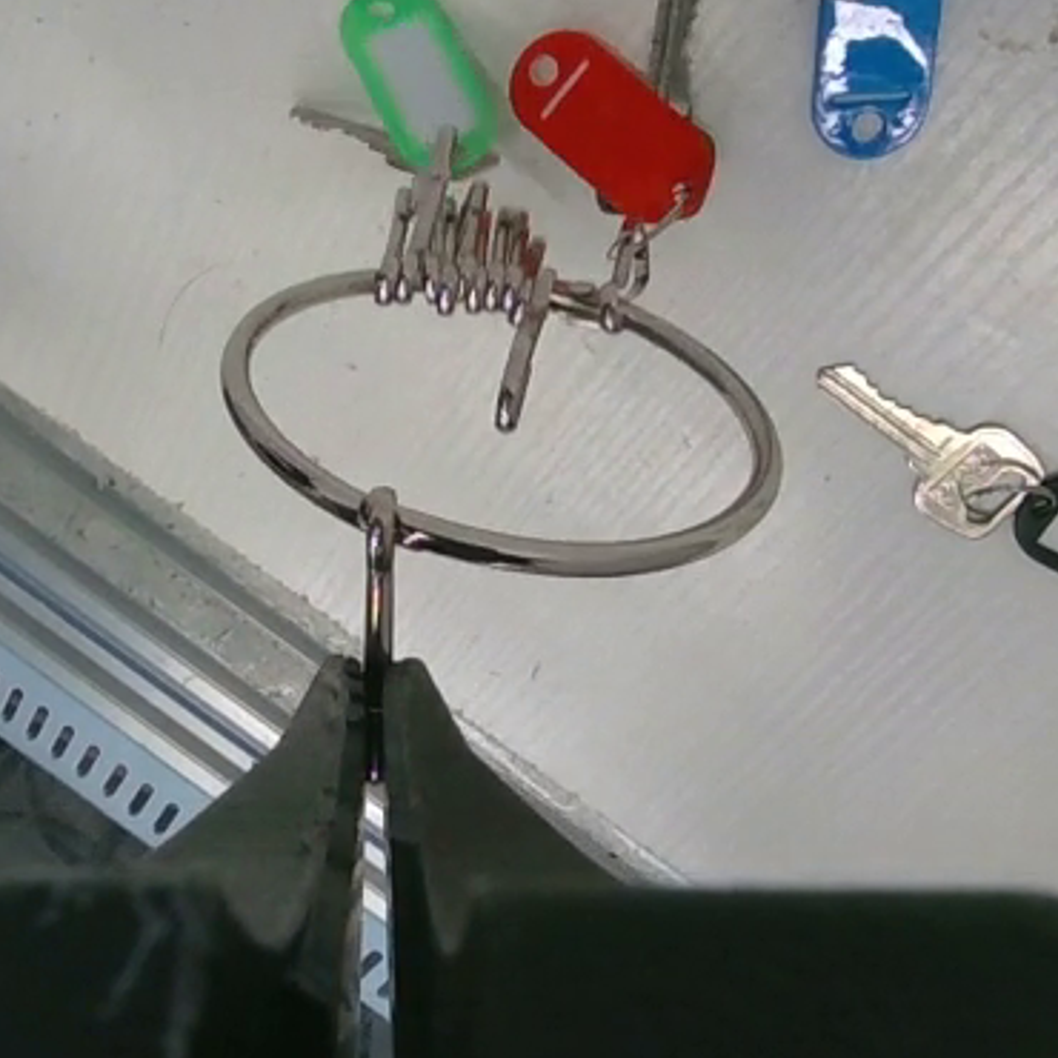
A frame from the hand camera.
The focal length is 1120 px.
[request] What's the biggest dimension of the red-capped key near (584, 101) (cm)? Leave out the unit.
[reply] 5
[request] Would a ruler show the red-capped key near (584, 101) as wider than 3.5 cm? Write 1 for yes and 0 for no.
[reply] 0
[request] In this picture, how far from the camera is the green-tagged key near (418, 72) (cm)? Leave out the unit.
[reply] 24
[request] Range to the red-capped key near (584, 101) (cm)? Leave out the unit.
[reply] 22
